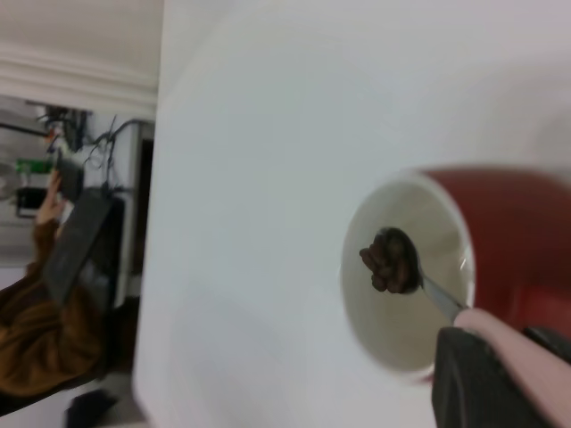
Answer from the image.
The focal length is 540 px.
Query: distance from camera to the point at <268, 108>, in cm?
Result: 49 cm
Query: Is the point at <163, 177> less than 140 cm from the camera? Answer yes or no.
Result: yes
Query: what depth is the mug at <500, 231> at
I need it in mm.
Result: 184 mm
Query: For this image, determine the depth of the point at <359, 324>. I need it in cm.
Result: 23 cm
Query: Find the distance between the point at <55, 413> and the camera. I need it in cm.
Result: 264 cm
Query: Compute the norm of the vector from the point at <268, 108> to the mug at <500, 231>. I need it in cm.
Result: 33 cm
